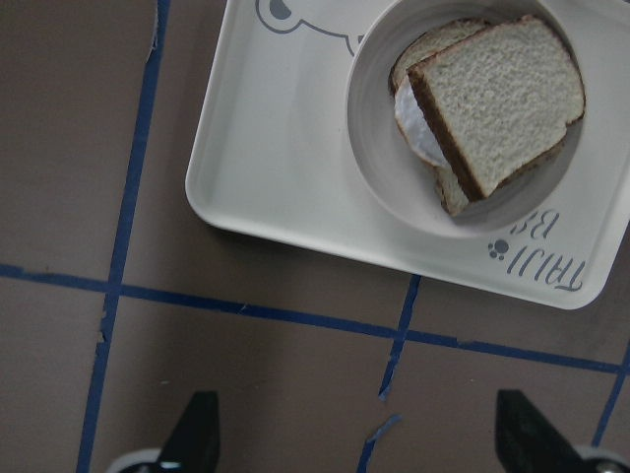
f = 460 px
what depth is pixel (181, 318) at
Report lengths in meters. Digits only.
0.389

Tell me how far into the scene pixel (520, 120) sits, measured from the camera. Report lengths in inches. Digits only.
12.5

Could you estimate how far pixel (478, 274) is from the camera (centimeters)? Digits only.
42.1

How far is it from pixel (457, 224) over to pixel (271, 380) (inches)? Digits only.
8.5

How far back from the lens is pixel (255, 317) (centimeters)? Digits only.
39.9

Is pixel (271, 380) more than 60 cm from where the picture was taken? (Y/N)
N.

